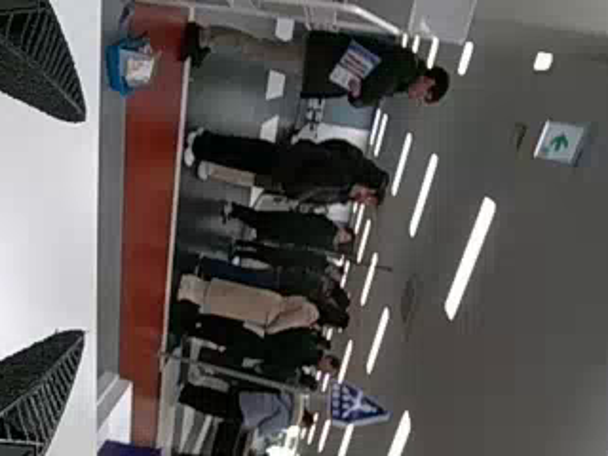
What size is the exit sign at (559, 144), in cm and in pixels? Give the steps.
Real span ≈ 23.7 cm
Opposite edges: (556, 160), (564, 123)
Span in pixels = sqrt((564 - 556)^2 + (160 - 123)^2) = 38 px
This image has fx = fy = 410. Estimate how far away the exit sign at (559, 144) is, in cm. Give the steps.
Distance from the camera = focal length * real span / span in pixels = 410 * 23.7 / 38 = 255.7 cm
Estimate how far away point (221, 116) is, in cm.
416.8
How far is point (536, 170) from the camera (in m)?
3.201
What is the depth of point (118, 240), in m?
2.527
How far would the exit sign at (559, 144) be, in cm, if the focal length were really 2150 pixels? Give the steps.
Distance from the camera = focal length * real span / span in pixels = 2150 * 23.7 / 38 = 1340.9 cm
